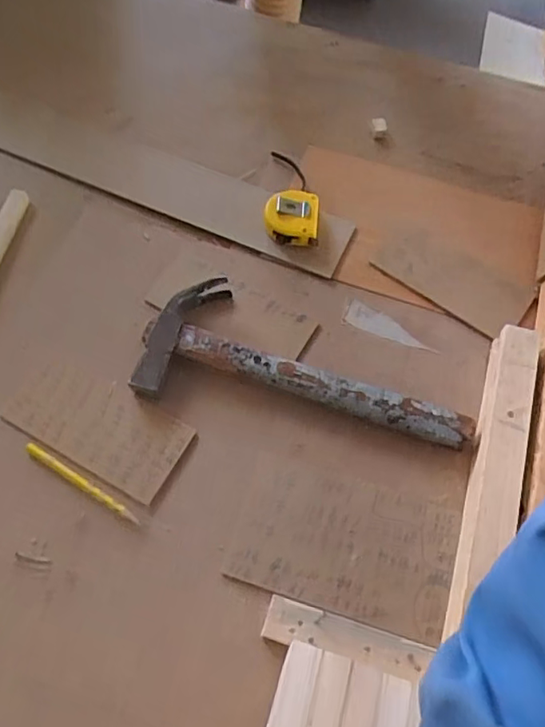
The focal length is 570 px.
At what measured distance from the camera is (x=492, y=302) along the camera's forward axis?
56.0cm

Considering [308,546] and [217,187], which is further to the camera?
[217,187]

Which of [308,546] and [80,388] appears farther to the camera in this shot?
[80,388]

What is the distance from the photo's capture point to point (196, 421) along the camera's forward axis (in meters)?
0.49

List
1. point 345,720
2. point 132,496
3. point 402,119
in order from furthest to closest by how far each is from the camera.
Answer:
point 402,119, point 132,496, point 345,720

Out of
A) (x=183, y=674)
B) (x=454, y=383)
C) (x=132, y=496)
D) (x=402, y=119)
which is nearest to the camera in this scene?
(x=183, y=674)

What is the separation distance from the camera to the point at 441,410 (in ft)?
1.58

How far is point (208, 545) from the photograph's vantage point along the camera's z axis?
449mm

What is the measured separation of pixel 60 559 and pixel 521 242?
1.706 ft

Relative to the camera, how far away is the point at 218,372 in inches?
19.56

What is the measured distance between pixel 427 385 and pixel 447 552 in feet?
0.48

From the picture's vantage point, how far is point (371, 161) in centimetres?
62.9

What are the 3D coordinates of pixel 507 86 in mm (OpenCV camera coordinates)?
(283, -333, 684)

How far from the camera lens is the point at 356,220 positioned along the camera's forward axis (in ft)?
1.92

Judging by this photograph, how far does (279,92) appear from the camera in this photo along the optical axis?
0.60 meters

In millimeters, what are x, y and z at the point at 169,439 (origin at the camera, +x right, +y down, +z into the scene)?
(-87, 65, 483)

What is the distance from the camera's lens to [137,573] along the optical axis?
0.44 metres

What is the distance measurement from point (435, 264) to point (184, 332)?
10.23 inches

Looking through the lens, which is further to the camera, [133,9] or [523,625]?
[133,9]

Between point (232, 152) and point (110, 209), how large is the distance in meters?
0.14

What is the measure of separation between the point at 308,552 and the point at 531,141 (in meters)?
0.54

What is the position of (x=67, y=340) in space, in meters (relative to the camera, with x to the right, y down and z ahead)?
(-0.186, -0.021, 0.517)

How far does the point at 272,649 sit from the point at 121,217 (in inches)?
16.32
